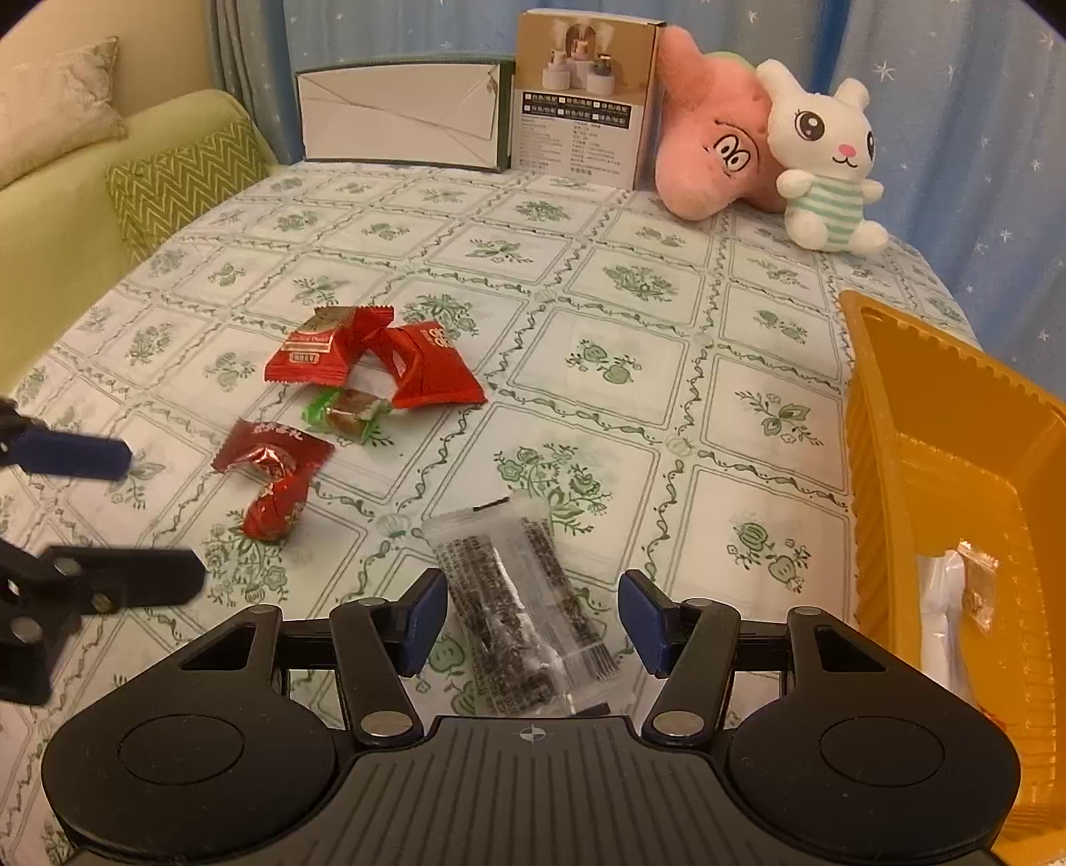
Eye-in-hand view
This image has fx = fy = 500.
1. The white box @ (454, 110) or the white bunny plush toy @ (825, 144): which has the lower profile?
The white box is less tall.
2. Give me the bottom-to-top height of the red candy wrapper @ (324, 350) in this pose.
It stands 3 cm high.
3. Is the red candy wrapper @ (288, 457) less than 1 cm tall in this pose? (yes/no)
no
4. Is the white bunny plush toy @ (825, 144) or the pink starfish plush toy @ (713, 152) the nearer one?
Looks like the white bunny plush toy.
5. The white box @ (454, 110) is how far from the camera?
The camera is 41 cm from the white box @ (454, 110).
